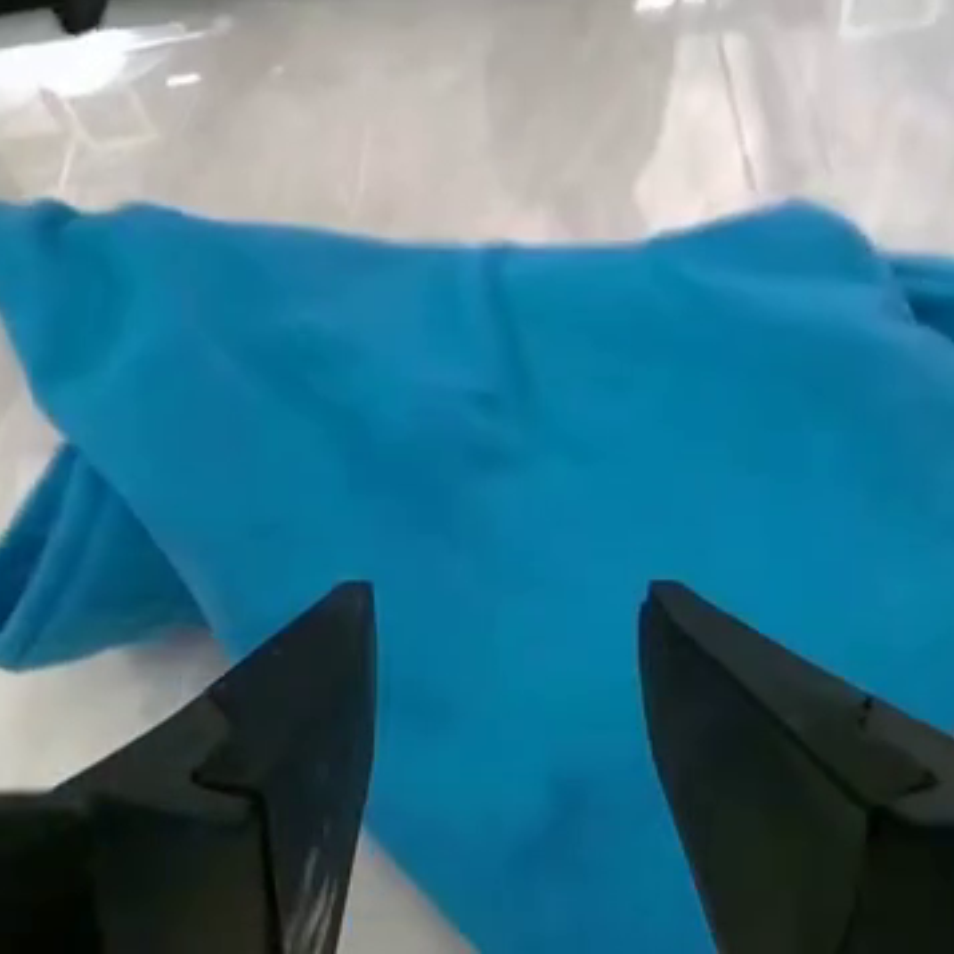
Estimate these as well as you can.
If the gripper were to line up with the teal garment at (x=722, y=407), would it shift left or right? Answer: right
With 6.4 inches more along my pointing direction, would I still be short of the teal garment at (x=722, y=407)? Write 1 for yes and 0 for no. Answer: 0
